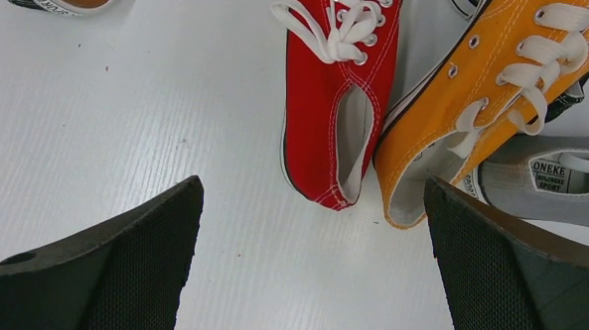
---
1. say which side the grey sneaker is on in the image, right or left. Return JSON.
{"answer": "right"}
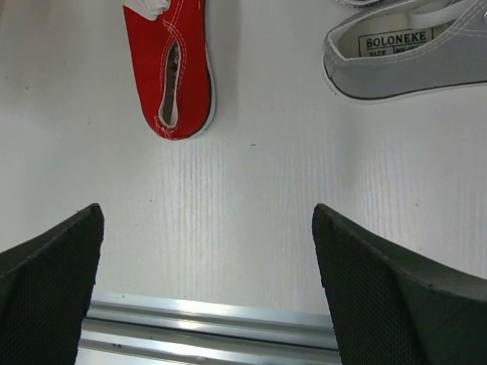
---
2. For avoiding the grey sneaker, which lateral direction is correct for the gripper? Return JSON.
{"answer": "left"}
